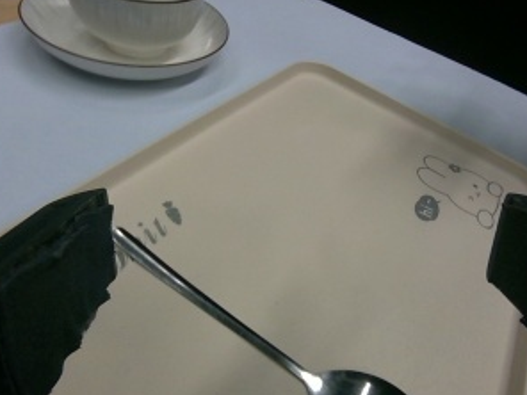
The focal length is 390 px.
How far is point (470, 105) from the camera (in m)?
0.442
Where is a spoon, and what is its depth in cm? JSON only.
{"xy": [337, 386], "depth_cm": 18.8}
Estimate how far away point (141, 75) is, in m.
0.309
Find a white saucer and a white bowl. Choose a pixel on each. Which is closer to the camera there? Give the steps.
White saucer: at (54, 25), depth ≈ 34.2 cm
White bowl: at (141, 13), depth ≈ 29.1 cm
Depths: 29.1 < 34.2
Closer to the camera: white bowl
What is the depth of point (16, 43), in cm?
33.8
